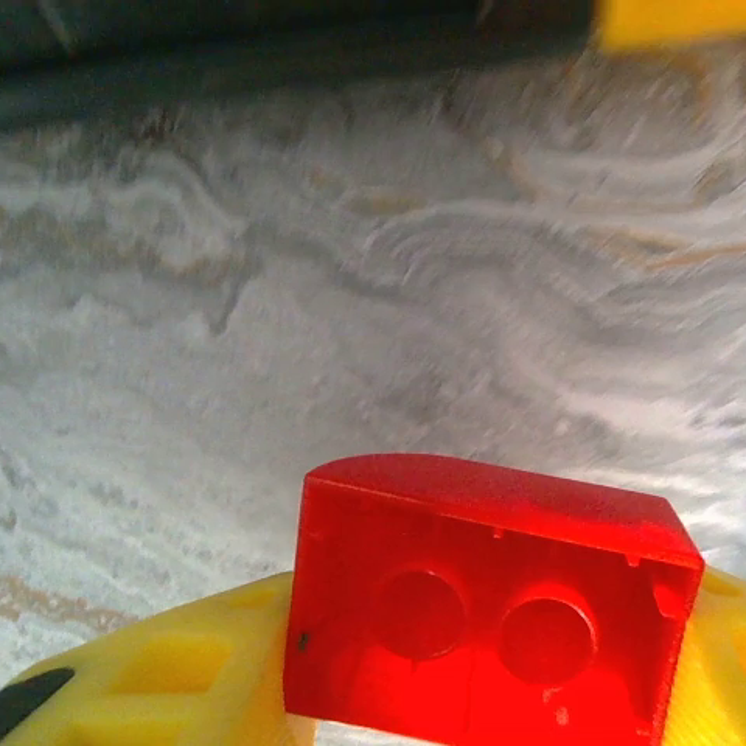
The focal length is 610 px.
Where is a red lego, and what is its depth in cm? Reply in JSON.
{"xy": [479, 605], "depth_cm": 7.7}
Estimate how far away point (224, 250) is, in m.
0.123
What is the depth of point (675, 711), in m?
0.063
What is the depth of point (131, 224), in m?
0.123
